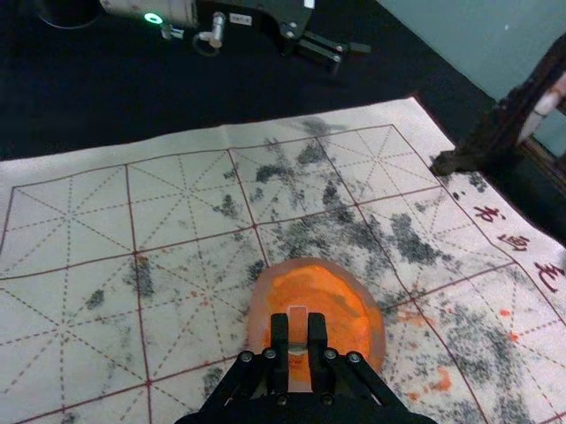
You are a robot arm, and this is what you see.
Input: Does the camera see the surface at (355, 69) at a greater distance than the block @ (297, 329)? True or false?
Output: True
Input: For the surface at (309, 297) and the surface at (524, 234), which is farther from the camera?
Output: The surface at (524, 234)
Input: Would you say the surface at (206, 226) lies more than 40 centimeters from where the camera is? True or false?
Output: False
